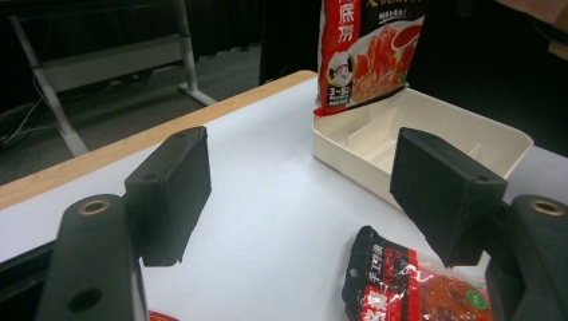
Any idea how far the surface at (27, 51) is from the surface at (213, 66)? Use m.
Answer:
approx. 1.30 m
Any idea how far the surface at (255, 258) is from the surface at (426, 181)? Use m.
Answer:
approx. 0.24 m
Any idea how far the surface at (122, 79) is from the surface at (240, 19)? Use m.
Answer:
approx. 1.12 m
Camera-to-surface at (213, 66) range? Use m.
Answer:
approx. 2.37 m
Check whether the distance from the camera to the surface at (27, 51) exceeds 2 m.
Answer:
no
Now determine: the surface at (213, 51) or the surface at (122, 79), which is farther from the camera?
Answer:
the surface at (213, 51)
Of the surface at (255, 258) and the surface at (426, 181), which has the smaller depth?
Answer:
the surface at (426, 181)
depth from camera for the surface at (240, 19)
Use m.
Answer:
approx. 2.50 m
